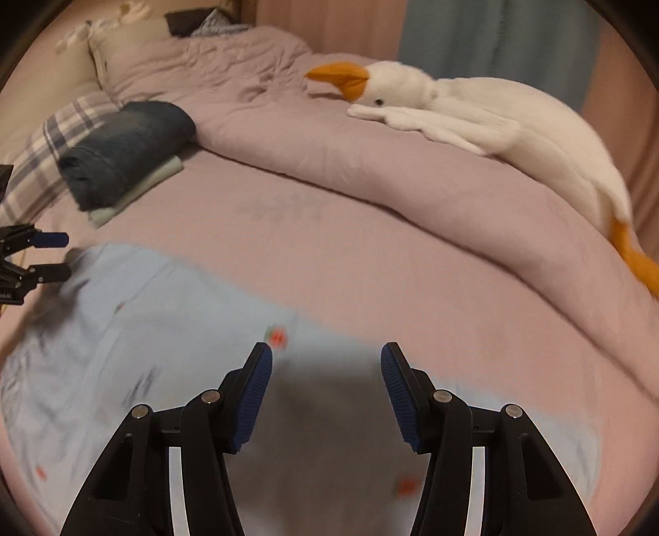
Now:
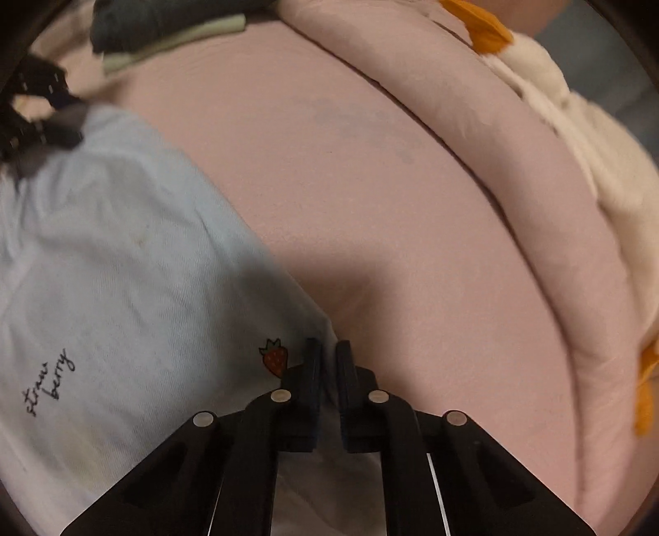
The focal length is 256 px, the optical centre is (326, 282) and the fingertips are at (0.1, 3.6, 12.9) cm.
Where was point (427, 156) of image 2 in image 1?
[332, 208]
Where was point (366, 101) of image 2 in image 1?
[282, 191]
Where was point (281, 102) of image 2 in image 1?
[227, 217]
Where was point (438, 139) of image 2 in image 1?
[336, 193]
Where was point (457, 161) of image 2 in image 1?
[354, 199]
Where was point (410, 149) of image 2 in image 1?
[320, 209]
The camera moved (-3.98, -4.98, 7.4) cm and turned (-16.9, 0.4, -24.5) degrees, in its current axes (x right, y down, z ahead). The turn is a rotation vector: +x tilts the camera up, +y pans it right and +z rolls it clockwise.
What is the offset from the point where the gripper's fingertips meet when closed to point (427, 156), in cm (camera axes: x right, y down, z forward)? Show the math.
In image 1: (332, 208)
Lens distortion: too large to triangulate
Estimated depth ≈ 17.0 cm
Right of the camera ≈ 7.9 cm
Down from the camera ≈ -9.8 cm
Offset = (right, down, depth) - fingertips = (7.9, -9.8, 17.0) - (0.1, 3.6, 12.9) = (7.8, -13.4, 4.1) cm
Between the fingers? no
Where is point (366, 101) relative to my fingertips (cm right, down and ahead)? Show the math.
In image 1: (282, 191)
Lens distortion: too large to triangulate
Estimated depth ≈ 17.0 cm
Right of the camera ≈ 3.3 cm
Down from the camera ≈ -15.0 cm
Offset = (right, down, depth) - fingertips = (3.3, -15.0, 17.0) - (0.1, 3.6, 12.9) = (3.2, -18.6, 4.1) cm
Between the fingers? no
